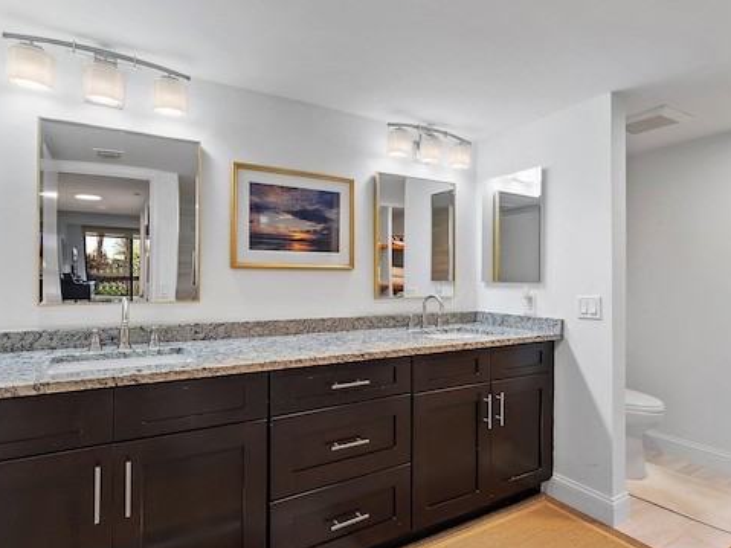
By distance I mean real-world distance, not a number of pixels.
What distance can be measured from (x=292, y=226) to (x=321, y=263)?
27 cm

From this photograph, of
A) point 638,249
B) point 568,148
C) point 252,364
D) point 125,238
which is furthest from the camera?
point 638,249

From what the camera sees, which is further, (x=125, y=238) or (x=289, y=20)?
(x=125, y=238)

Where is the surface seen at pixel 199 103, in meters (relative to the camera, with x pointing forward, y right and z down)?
(2.17, -0.82, -0.84)

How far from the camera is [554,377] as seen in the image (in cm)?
262

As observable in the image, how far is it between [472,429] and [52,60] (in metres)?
2.44

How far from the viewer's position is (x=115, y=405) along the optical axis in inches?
54.6

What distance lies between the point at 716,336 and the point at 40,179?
3899mm

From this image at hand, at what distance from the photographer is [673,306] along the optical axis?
10.5 ft

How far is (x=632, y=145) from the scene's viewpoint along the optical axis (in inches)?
127

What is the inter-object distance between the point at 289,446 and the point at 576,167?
2.08 m

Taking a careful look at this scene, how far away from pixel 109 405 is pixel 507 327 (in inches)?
90.0

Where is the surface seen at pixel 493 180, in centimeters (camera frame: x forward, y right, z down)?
(299, 84, -61)

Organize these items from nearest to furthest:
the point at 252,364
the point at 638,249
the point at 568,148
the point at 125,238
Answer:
the point at 252,364 → the point at 125,238 → the point at 568,148 → the point at 638,249

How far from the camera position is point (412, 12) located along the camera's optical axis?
1.66 m

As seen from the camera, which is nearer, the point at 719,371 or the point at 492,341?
the point at 492,341

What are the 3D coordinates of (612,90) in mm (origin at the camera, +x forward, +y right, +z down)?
(2319, 1242, -923)

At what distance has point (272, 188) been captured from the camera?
2.39m

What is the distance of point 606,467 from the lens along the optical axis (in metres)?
2.33

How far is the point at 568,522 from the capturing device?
230 centimetres

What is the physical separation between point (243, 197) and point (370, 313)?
3.31ft

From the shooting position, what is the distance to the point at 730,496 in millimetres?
2581

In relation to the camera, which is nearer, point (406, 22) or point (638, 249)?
point (406, 22)
